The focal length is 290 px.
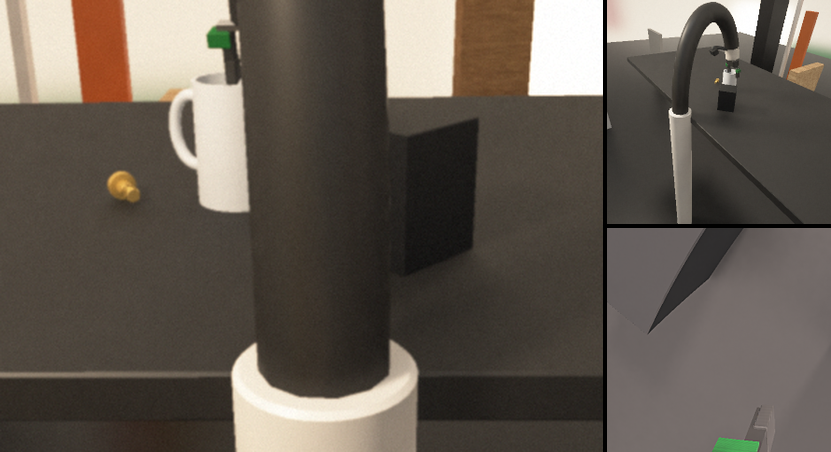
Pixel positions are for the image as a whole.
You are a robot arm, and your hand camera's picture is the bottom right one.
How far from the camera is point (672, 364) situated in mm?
295

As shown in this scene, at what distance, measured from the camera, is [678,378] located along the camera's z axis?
30.2 cm

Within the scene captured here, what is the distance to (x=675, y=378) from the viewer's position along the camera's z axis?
11.93 inches

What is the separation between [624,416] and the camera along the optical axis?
14.81 inches

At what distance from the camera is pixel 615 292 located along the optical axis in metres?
0.150

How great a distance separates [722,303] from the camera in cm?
24.1

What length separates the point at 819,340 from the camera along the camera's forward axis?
0.228m

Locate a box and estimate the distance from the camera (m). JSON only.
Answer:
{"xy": [655, 230], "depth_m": 0.125}

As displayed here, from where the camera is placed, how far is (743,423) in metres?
0.306
